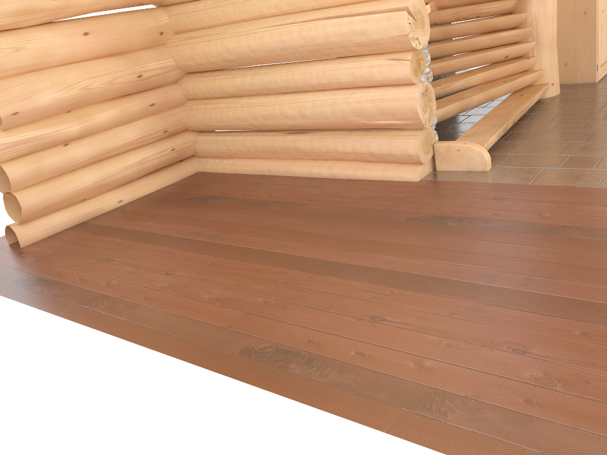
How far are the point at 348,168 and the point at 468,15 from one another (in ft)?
10.8

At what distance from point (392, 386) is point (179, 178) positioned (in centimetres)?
491

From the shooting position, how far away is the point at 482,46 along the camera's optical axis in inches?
290

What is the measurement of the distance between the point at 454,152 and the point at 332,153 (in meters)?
1.23

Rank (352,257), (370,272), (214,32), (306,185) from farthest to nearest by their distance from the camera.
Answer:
(214,32), (306,185), (352,257), (370,272)

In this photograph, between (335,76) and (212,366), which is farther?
(335,76)

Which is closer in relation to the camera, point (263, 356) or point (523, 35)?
point (263, 356)

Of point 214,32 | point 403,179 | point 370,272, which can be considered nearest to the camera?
point 370,272

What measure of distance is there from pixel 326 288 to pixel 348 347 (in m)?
0.71

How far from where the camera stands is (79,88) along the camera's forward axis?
5.82 m

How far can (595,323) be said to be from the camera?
2.85 meters

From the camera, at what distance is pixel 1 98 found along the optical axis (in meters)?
5.30

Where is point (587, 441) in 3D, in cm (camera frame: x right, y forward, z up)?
(108, 218, -82)

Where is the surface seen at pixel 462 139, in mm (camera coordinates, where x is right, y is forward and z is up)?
(1582, 5697, 878)

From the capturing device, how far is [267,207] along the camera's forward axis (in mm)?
5443

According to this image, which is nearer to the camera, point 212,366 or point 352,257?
point 212,366

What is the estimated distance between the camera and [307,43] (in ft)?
17.9

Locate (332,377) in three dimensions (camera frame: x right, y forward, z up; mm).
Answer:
(141, 2837, -742)

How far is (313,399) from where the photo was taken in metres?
2.71

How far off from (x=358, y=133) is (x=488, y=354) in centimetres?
333

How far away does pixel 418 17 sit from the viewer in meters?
4.95

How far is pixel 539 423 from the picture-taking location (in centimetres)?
231

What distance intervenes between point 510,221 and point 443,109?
2.11 meters
